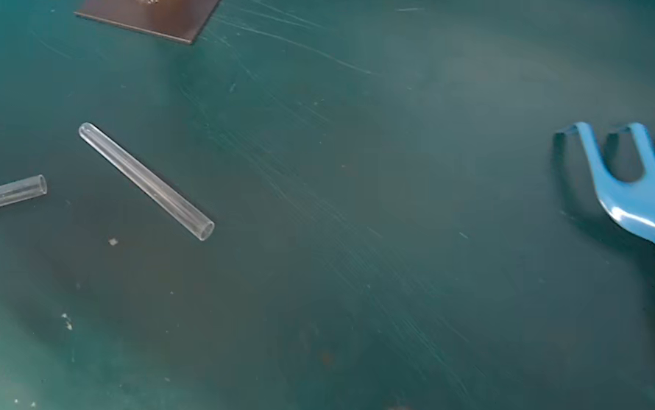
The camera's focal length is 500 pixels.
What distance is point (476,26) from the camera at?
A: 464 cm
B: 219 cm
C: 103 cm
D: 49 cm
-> D
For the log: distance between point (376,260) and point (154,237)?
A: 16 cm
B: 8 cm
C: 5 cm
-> A
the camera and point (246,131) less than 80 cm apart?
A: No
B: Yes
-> B
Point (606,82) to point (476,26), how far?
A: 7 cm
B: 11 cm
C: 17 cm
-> B
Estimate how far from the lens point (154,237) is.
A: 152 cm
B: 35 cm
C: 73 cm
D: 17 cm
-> B
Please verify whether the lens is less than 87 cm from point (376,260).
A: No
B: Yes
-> B
